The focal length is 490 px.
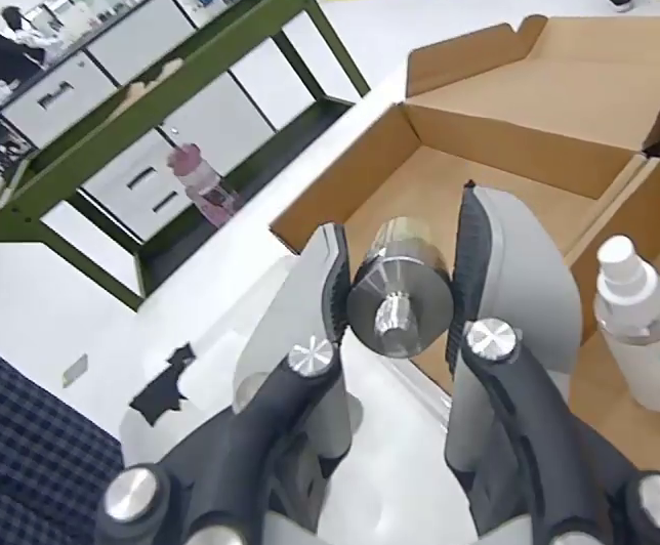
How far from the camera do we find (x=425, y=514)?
324 mm

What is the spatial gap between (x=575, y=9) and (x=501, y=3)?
48.1cm

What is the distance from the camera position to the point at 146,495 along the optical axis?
76 millimetres

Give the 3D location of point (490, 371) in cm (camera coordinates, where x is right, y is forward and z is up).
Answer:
(2.6, 8.2, -1.7)

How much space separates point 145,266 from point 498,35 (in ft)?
3.370

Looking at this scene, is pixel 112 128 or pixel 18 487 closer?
pixel 18 487

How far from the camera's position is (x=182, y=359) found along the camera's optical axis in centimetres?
42.5

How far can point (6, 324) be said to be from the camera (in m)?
2.981

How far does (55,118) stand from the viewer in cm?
173.3

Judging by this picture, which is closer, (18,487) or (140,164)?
(18,487)

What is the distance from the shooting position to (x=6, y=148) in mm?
4995

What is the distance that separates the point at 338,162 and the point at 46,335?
2.490 meters

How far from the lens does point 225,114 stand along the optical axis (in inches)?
82.09

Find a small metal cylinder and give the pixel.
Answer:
(398, 311)

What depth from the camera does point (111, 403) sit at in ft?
6.149

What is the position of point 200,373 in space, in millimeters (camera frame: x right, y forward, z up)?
(-109, 435, -84)

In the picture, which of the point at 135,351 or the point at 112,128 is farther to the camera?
the point at 135,351

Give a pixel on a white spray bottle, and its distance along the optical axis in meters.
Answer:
[646, 332], 0.205 meters

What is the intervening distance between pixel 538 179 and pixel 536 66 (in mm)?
212
